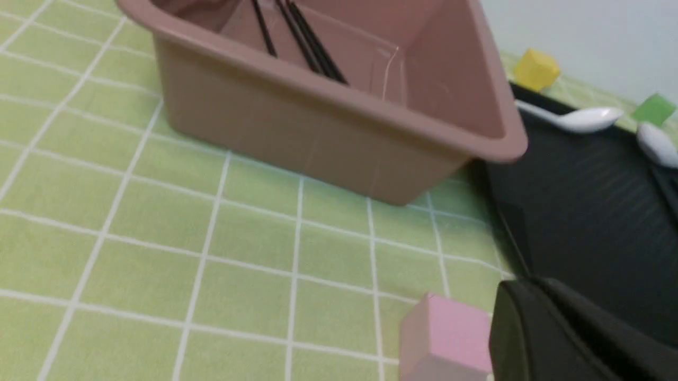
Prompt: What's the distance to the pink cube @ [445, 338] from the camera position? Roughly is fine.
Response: 9 inches

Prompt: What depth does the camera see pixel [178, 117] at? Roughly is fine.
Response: 11 inches

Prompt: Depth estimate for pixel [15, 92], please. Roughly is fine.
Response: 11 inches

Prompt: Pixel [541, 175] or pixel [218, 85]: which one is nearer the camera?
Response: Pixel [218, 85]

